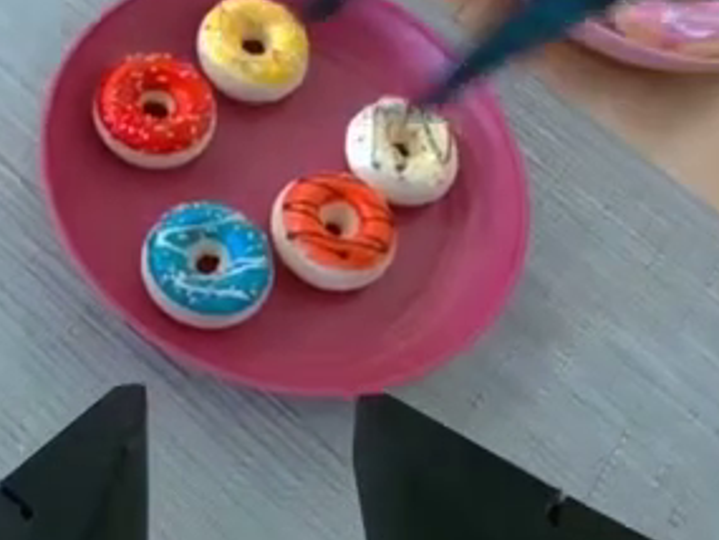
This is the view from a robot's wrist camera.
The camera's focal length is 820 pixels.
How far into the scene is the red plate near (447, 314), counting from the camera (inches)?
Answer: 13.5 in
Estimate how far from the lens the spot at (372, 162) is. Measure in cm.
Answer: 35.3 cm
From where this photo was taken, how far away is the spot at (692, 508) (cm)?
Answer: 35.7 cm
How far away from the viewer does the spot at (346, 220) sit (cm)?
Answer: 34.0 cm
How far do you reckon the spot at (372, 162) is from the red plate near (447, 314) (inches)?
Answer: 2.8 in
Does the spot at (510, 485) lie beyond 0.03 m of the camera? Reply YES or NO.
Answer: YES
